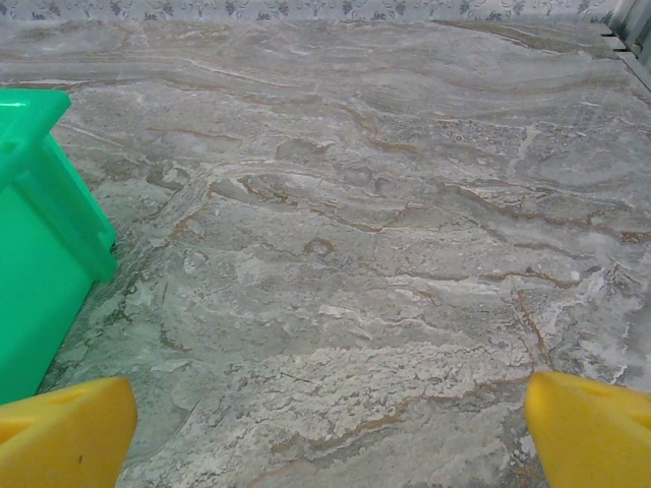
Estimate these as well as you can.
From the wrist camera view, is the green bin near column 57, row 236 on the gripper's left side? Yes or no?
yes

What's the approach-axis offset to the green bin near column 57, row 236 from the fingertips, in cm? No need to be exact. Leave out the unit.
8

